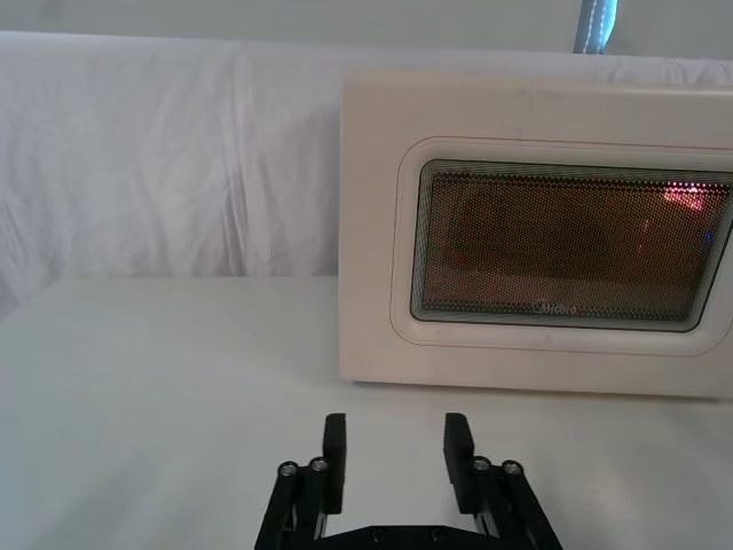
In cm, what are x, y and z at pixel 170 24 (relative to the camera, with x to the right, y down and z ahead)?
(-34.7, -43.8, 78.2)

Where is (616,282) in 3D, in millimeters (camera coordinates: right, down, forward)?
(192, 5, 350)

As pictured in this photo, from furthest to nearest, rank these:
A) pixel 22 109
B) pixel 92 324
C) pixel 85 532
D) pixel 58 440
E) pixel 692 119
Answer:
pixel 22 109
pixel 92 324
pixel 58 440
pixel 692 119
pixel 85 532

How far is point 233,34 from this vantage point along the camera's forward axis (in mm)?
797

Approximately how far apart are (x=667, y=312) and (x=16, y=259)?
0.798m

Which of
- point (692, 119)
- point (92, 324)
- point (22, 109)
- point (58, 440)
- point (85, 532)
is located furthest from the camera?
point (22, 109)

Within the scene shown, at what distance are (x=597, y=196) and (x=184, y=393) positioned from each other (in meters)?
0.365

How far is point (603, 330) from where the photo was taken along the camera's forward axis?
365mm

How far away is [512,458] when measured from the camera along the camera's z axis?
1.070 ft

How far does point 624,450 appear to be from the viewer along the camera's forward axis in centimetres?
33.6

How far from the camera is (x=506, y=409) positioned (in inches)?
14.77

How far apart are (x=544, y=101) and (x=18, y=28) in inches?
35.12

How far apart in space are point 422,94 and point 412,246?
105 millimetres

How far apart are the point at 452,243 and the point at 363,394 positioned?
0.153m

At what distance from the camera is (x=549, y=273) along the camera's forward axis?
347 millimetres

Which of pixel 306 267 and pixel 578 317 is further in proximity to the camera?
pixel 306 267

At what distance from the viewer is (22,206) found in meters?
0.619

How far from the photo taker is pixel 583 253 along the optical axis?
1.119ft

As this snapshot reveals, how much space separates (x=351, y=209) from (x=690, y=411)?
33.1cm

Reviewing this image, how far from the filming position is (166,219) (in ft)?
2.117

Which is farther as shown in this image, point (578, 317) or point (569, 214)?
point (578, 317)

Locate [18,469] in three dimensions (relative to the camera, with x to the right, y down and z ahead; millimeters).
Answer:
(-242, 133, 310)

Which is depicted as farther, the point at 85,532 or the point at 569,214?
the point at 569,214
